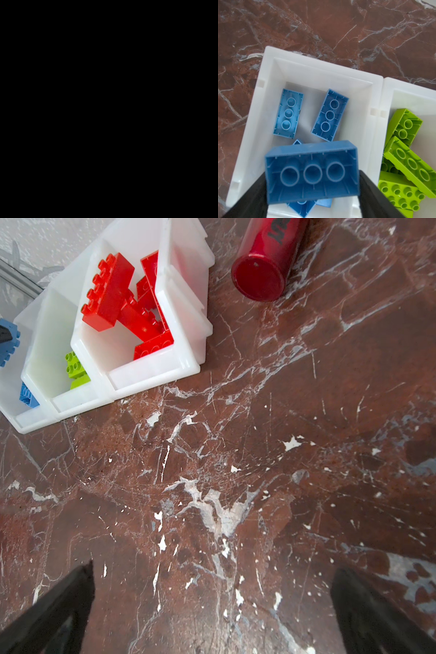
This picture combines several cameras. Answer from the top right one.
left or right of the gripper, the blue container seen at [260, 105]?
Pretty sure it's left.
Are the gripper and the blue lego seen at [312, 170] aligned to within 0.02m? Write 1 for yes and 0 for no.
1
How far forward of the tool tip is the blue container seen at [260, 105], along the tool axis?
About 4.3cm.
